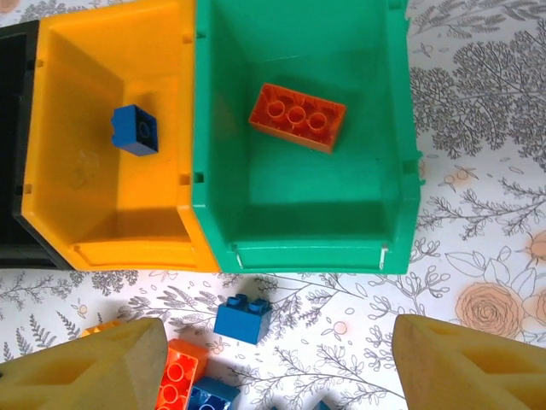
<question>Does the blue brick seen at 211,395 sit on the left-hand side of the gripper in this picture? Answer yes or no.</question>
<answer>yes</answer>
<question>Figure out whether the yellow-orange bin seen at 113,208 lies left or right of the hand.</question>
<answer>To grasp the yellow-orange bin seen at 113,208, the jaws have to slide left.</answer>
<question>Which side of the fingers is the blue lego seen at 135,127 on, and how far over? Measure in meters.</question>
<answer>The lateral move that lines the hand up with the blue lego seen at 135,127 is 0.108 meters left.</answer>
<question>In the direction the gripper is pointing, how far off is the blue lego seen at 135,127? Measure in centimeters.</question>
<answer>Along the gripper's pointing direction, the blue lego seen at 135,127 lies ahead of the fingertips by 18.9 centimeters.</answer>
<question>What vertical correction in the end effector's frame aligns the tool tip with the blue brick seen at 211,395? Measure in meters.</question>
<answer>In the tool frame, the vertical correction needed to align with the blue brick seen at 211,395 is 0.147 meters down.</answer>
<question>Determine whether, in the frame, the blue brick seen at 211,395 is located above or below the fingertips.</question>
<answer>The blue brick seen at 211,395 appears below the fingertips in the frame.</answer>
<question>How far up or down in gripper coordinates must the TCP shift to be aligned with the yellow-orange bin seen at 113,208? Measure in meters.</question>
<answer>The up/down offset of the yellow-orange bin seen at 113,208 from the tool axis, in the end effector's frame, is 0.050 meters down.</answer>
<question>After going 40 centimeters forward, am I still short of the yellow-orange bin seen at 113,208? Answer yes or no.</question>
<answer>no</answer>
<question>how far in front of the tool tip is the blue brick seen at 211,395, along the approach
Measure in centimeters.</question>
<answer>Only counting the approach direction, the blue brick seen at 211,395 is forward of the fingertip plane by 8.4 centimeters.</answer>
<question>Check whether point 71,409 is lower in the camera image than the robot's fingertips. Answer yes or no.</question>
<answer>Yes.</answer>
